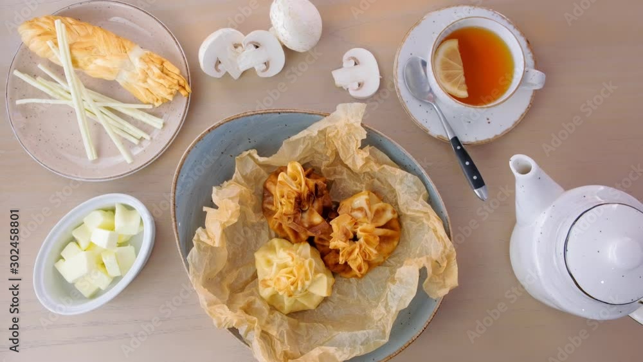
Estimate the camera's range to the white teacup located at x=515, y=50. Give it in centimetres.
roughly 59.7 centimetres

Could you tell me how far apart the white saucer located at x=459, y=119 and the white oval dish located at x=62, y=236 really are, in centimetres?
roughly 43.2 centimetres

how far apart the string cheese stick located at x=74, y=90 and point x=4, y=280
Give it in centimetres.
roughly 22.0 centimetres

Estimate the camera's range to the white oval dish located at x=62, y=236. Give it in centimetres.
roughly 62.7 centimetres

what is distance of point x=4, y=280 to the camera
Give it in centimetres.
roughly 65.1 centimetres

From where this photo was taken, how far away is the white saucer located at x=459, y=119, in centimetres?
roughly 62.8 centimetres

